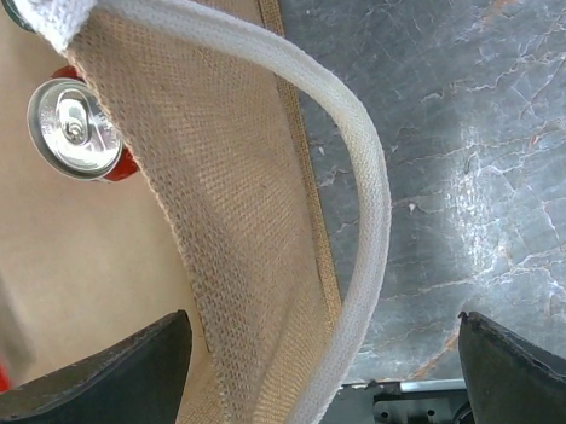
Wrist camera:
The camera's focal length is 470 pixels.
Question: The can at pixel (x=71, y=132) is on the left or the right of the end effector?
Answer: left

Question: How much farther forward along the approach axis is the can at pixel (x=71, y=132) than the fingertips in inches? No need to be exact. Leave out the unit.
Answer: 5

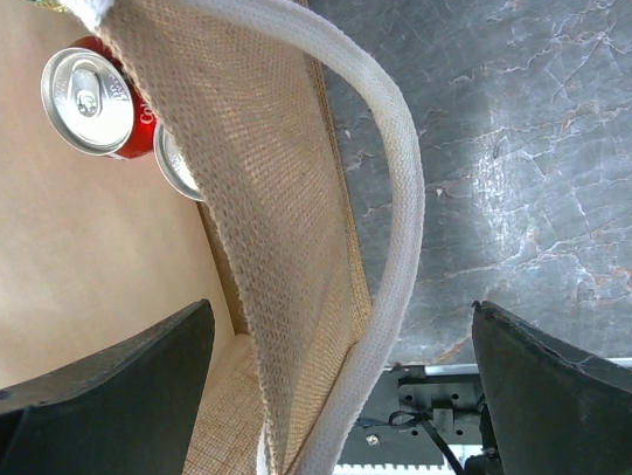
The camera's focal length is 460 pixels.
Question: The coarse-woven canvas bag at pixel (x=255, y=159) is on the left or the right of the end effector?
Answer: left

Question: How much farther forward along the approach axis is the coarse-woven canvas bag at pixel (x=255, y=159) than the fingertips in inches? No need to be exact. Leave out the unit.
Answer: 1

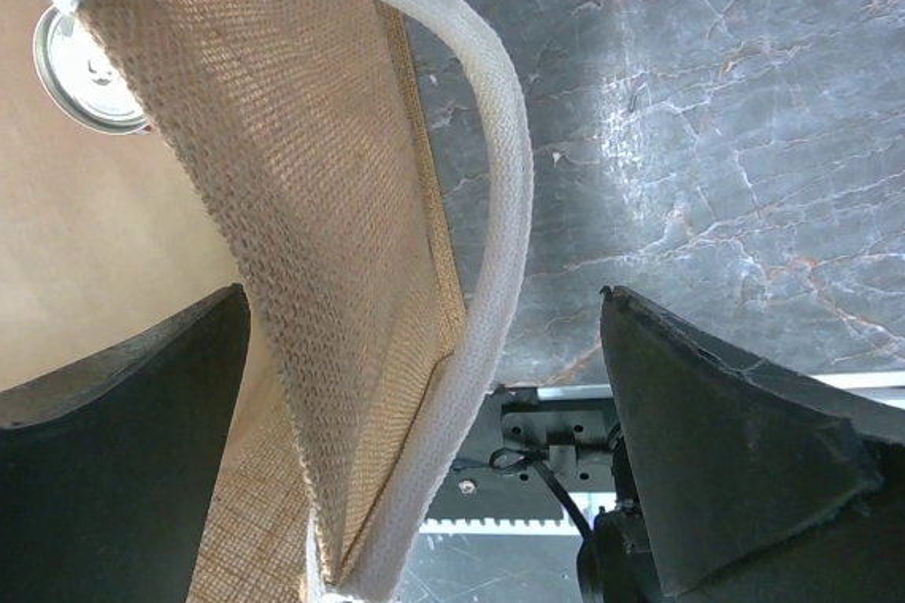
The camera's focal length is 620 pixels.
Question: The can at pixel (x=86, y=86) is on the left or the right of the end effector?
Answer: left

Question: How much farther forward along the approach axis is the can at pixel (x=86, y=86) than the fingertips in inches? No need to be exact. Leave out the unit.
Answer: 5

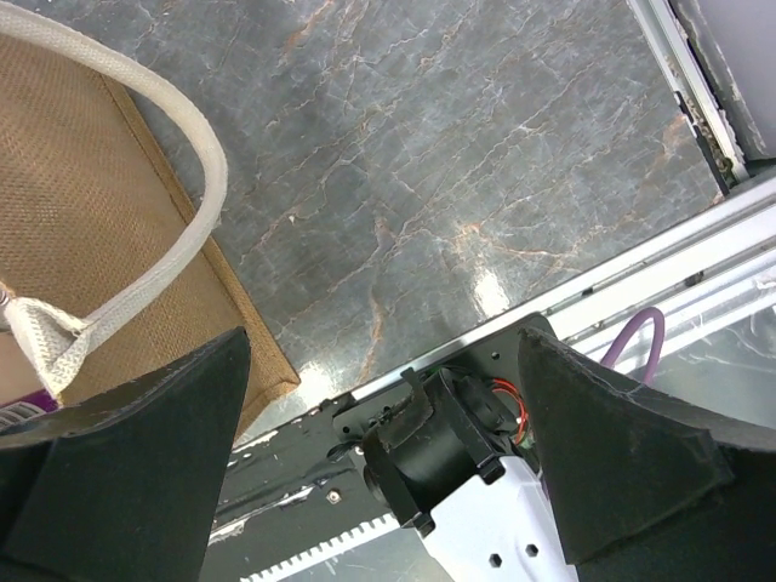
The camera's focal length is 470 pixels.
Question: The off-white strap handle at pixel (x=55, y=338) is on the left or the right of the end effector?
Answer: left

